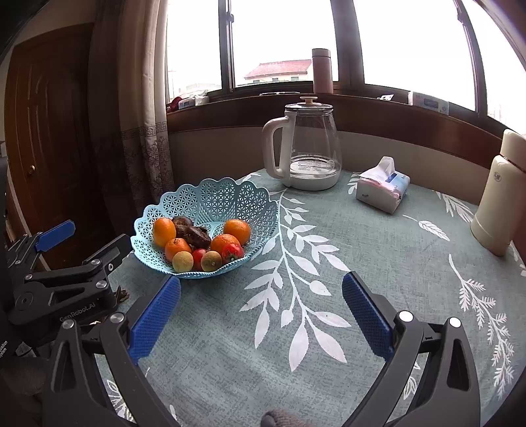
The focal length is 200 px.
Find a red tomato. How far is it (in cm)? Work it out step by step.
Location: (232, 251)
Edge pixels: (221, 255), (242, 248)
Size in the image = √((242 − 221)² + (255 − 248)²) = 22 px
Real size ≈ 2.5 cm
Distance = focal length × real size / size in the image = 200 × 2.5 / 22 = 22.7 cm
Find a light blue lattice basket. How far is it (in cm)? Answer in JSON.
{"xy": [214, 202], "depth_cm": 36.0}
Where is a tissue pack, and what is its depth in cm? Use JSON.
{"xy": [382, 187], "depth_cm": 33.6}
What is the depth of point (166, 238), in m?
0.27
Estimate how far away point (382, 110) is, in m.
0.45
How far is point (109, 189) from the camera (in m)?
1.19
